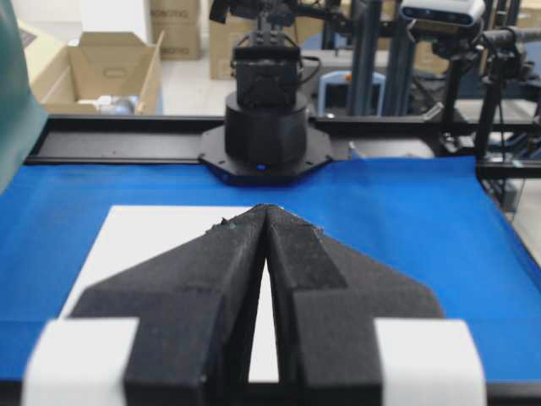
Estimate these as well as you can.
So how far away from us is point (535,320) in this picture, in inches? 3.5 inches
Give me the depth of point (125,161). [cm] 80.1 centimeters
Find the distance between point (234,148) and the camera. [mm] 770 millimeters
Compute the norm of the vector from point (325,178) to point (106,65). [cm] 203.8 centimeters
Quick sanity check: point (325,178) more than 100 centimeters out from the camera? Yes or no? no
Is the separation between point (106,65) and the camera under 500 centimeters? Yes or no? yes
